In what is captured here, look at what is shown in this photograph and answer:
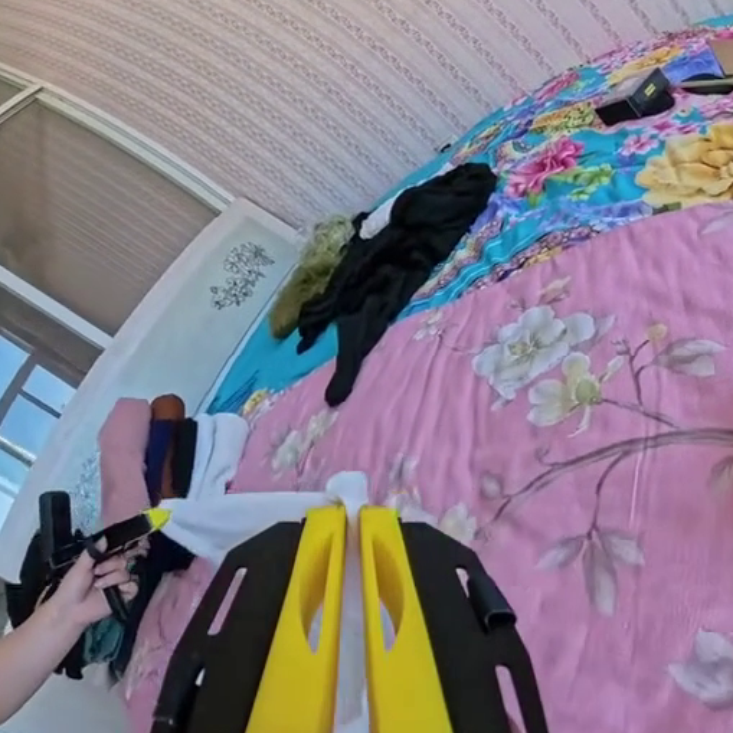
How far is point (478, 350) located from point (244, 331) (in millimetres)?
1244

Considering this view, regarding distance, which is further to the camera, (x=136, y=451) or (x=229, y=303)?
(x=229, y=303)

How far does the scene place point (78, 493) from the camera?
1011mm

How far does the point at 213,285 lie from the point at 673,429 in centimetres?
155.9

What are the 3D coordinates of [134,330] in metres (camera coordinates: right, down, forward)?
(-0.796, -0.173, 1.309)

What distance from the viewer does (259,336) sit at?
4.588 ft

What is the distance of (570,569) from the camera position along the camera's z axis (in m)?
0.185

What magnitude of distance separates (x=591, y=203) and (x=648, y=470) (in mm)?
362

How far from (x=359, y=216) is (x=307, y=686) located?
118.6 cm

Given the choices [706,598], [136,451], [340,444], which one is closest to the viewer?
[706,598]

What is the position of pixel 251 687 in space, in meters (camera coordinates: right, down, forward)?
(-0.020, 0.053, 0.052)

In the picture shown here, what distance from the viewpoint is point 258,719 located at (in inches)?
1.80

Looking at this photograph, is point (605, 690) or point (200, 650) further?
point (605, 690)

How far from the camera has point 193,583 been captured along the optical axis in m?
0.551

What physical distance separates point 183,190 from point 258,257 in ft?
1.965

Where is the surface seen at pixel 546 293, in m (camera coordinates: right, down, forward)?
(0.168, -0.078, 0.373)

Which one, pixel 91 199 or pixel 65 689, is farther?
pixel 91 199

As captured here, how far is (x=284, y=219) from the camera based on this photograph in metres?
1.797

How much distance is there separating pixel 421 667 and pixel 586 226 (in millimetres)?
460

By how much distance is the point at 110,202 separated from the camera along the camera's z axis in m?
1.936

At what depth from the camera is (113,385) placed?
1199 mm

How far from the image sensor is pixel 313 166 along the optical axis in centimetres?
155.1

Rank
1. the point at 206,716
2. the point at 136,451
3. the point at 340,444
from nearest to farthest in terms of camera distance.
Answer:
1. the point at 206,716
2. the point at 340,444
3. the point at 136,451
